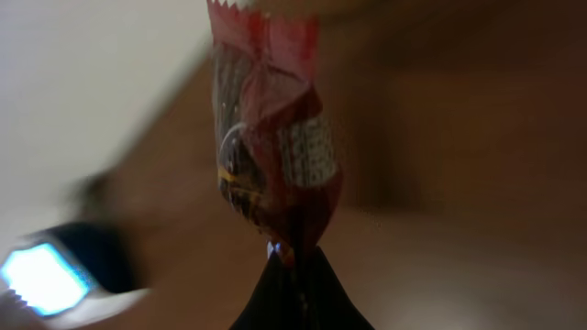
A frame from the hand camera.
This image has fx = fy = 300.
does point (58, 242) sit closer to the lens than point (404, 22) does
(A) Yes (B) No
(B)

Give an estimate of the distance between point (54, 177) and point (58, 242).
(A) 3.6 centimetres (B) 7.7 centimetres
(B)

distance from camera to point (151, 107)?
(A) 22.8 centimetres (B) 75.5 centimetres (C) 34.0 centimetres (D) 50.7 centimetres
(C)

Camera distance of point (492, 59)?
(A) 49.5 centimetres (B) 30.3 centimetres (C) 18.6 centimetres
(C)

